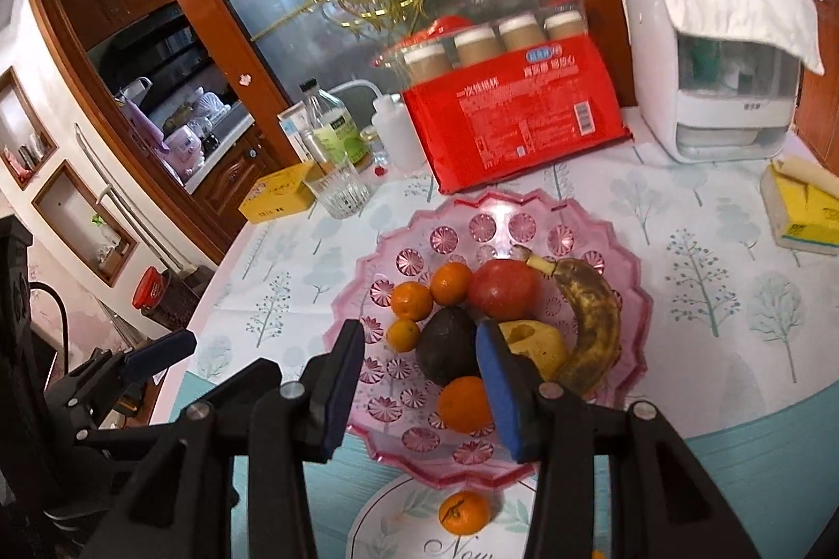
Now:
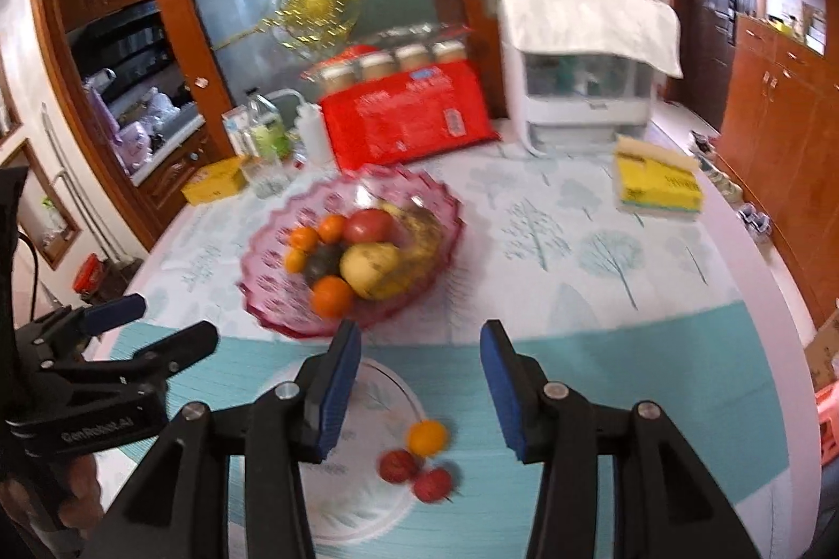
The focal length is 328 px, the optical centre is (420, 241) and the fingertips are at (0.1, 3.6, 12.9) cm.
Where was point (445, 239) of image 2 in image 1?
[624, 318]
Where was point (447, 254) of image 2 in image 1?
[632, 346]
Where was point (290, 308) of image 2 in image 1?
[404, 409]
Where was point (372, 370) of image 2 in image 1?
[516, 485]
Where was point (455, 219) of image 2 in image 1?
[637, 287]
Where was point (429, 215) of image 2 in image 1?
[598, 278]
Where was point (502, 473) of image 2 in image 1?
out of view
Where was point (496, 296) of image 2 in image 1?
[664, 374]
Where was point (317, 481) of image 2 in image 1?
out of view
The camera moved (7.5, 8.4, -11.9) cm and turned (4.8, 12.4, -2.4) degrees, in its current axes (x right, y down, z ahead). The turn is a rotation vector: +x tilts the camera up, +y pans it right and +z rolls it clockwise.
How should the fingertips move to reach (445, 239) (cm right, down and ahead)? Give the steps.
In image 1: (624, 318)
Lens distortion: too large to triangulate
Depth: about 34.4 cm
Right of the camera = (x - centre x) * depth / focal length = (445 - 420) * 34.4 / 328 = 2.6 cm
Down from the camera = (y - centre y) * depth / focal length = (239 - 241) * 34.4 / 328 = -0.2 cm
From the fingertips = (right, down, depth) - fingertips = (2.6, -0.2, 34.4) - (0.1, 3.6, 12.9) = (2.5, -3.8, 21.5) cm
Is that point where the fingertips would close? no
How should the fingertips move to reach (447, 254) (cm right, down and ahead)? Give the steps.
In image 1: (632, 346)
Lens distortion: too large to triangulate
Depth: about 32.1 cm
Right of the camera = (x - centre x) * depth / focal length = (447 - 420) * 32.1 / 328 = 2.6 cm
Down from the camera = (y - centre y) * depth / focal length = (254 - 241) * 32.1 / 328 = 1.3 cm
From the fingertips = (right, down, depth) - fingertips = (2.6, 1.3, 32.1) - (0.1, 3.6, 12.9) = (2.5, -2.3, 19.2) cm
Is that point where the fingertips would close? no
